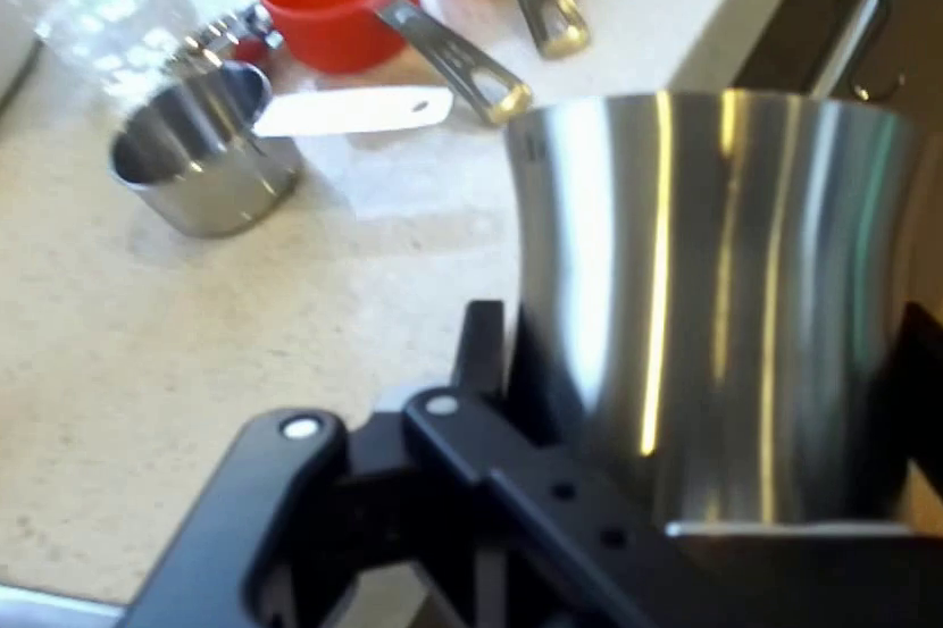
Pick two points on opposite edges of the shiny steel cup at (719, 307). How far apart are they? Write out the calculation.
Actual size ≈ 6.4 cm
Edge pixels: (520, 307), (903, 307)
Apparent size = 903 - 520 = 383 px
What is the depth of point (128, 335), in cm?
28.3
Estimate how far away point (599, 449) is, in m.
0.128
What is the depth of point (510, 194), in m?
0.269
